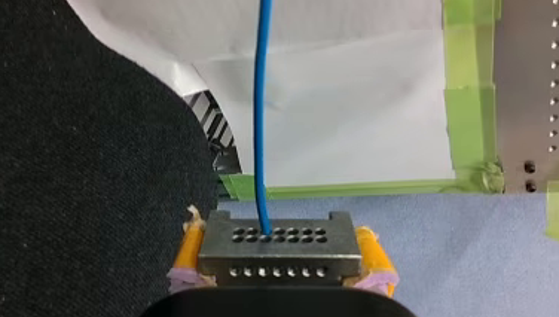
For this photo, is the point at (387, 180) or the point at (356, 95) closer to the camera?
The point at (356, 95)
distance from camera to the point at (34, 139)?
39.9 cm
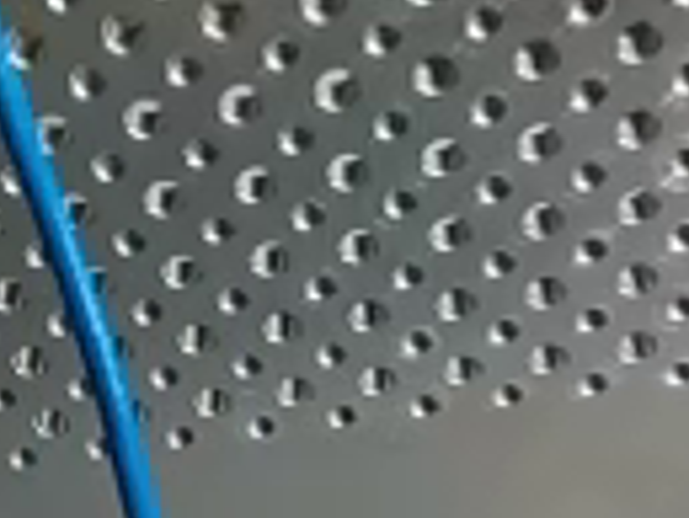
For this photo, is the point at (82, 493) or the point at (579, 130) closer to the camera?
The point at (579, 130)
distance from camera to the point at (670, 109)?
34.4 cm
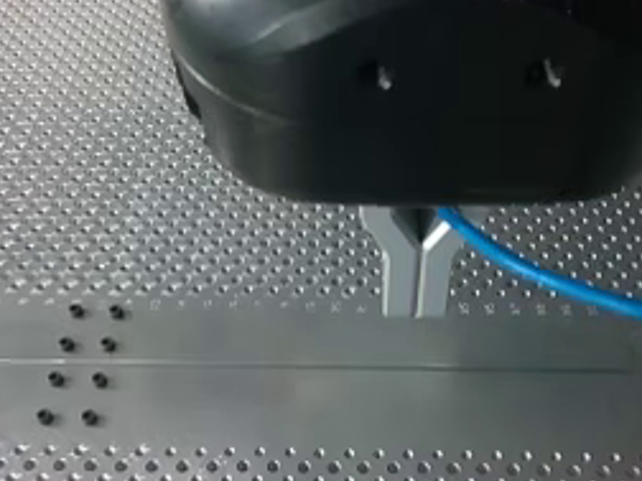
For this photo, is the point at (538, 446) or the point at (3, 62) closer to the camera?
The point at (538, 446)
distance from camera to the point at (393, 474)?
50.4 cm
